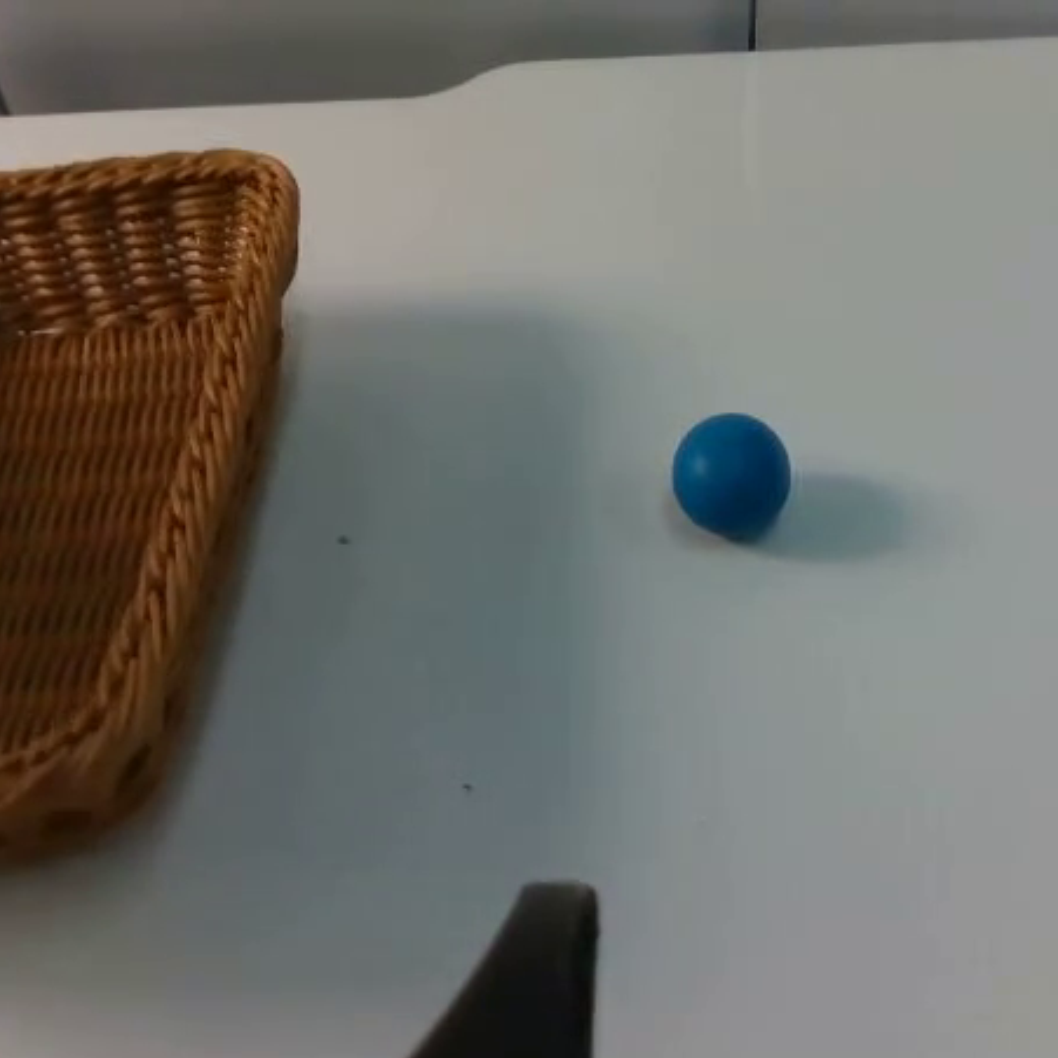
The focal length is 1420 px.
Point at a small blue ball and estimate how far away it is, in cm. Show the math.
Location: (730, 470)
Opposite edges: (706, 531), (756, 418)
Size in the image = √((756 - 706)² + (531 - 418)²) = 124 px
Actual size ≈ 4.3 cm
Depth = focal length × actual size / size in the image = 1420 × 4.3 / 124 = 49.2 cm
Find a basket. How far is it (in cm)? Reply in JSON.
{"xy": [69, 470], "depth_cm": 54.0}
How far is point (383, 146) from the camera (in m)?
0.692
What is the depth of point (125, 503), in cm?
52.7
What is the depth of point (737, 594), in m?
0.502
